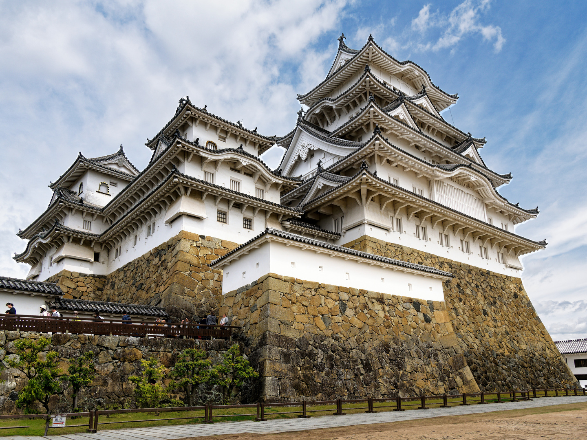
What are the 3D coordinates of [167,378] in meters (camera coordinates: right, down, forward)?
(-3.78, 4.77, 13.67)

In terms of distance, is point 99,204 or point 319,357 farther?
point 99,204

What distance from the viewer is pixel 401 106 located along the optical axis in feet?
98.1

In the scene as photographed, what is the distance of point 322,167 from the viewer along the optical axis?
2746 centimetres

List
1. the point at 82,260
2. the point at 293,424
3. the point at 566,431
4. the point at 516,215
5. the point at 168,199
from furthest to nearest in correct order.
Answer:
the point at 516,215, the point at 82,260, the point at 168,199, the point at 293,424, the point at 566,431

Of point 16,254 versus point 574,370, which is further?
point 574,370

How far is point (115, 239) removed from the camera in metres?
26.7

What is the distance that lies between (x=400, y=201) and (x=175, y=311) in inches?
512

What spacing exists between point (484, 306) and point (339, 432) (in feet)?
69.6

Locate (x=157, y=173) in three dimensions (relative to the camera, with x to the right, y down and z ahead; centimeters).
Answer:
(-693, -236, 2309)

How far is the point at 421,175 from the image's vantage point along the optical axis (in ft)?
90.1

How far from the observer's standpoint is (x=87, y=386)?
12573mm

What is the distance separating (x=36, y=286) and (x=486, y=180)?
2607 centimetres

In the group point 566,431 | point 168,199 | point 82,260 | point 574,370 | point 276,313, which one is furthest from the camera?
point 574,370

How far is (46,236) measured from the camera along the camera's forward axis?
26.1 metres

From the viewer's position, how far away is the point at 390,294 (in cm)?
1847

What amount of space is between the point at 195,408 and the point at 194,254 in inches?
417

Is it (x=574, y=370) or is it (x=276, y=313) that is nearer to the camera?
(x=276, y=313)

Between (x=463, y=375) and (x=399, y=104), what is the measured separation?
1797 cm

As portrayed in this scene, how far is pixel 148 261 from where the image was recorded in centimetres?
2249

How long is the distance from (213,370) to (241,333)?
3.02m

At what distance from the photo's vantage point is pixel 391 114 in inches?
1155

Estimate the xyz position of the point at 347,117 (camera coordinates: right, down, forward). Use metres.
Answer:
(3.98, -7.57, 32.97)
